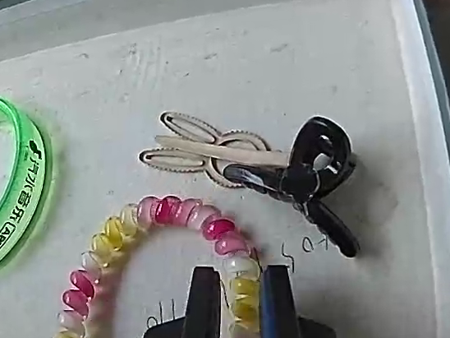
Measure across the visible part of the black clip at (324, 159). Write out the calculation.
Physical size ≈ 2.4 cm
Opposite edges: (294, 205), (343, 131)
Size in pixels = √((343 − 294)² + (205 − 131)²) = 89 px
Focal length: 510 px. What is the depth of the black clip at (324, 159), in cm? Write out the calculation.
Depth = focal length × physical size ÷ size in pixels = 510 × 2.4 ÷ 89 = 13.8 cm
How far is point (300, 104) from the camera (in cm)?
16.6
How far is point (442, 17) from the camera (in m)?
0.169
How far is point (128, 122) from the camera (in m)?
0.182
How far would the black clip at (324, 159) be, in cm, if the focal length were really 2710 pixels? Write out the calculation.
Depth = focal length × physical size ÷ size in pixels = 2710 × 2.4 ÷ 89 = 73.1 cm
